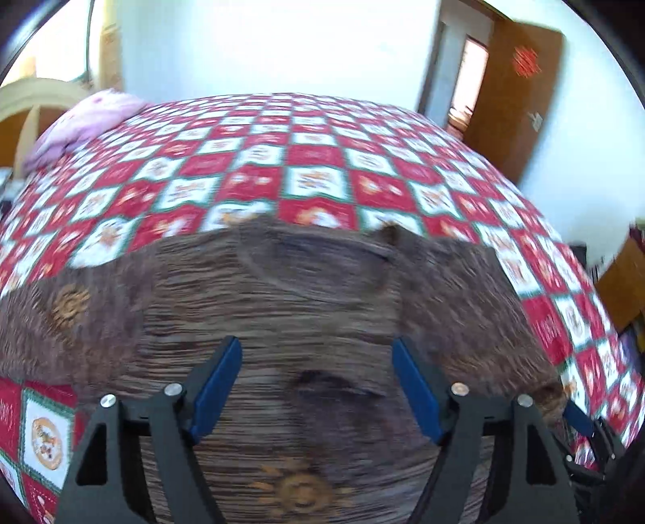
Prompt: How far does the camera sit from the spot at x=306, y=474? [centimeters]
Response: Estimated at 11.5 cm.

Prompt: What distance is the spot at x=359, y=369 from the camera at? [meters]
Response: The spot at x=359, y=369 sits about 0.155 m away.

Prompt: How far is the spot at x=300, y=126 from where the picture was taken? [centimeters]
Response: 52.9 cm.

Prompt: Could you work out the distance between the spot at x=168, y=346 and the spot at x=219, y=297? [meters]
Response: approx 0.057 m

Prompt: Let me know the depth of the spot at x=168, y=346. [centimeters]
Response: The spot at x=168, y=346 sits about 15.2 cm away.

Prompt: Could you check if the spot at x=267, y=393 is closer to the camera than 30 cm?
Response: yes

